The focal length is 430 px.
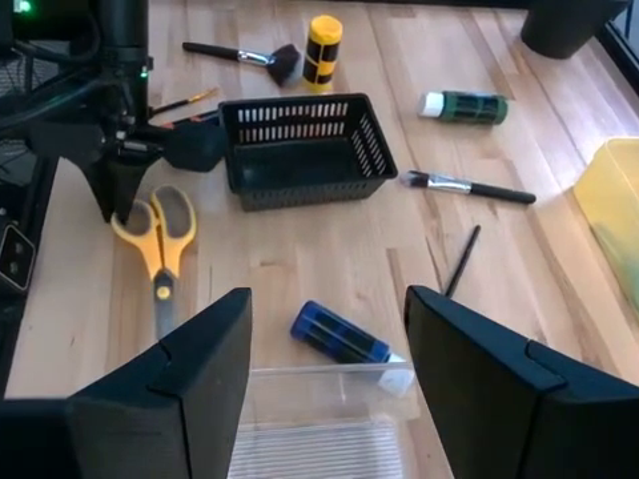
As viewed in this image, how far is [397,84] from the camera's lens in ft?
1.800

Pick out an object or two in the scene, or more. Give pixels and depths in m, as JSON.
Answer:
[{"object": "wider brush", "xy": [253, 56], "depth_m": 0.529}, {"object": "dark blue tube", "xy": [338, 331], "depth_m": 0.343}, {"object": "yellow tube", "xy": [324, 48], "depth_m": 0.436}]

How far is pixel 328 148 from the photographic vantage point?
47.4 cm

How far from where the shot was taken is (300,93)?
517 mm

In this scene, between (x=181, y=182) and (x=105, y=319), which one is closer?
(x=105, y=319)

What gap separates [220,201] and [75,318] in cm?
16.4

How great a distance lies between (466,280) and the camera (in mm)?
418

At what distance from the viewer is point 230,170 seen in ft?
1.234

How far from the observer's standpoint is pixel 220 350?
0.074 metres

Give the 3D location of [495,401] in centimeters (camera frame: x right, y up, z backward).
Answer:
(3.0, -2.7, -7.5)

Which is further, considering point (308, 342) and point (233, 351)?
point (308, 342)

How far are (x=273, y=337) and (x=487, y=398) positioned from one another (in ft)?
0.976

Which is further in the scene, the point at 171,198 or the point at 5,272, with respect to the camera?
the point at 171,198

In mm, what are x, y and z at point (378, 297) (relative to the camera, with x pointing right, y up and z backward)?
(53, -52, -395)

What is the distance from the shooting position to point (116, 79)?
30.4 centimetres

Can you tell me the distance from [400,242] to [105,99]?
0.284m

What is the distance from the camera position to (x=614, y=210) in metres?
0.443

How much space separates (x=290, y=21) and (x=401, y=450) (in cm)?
53.1
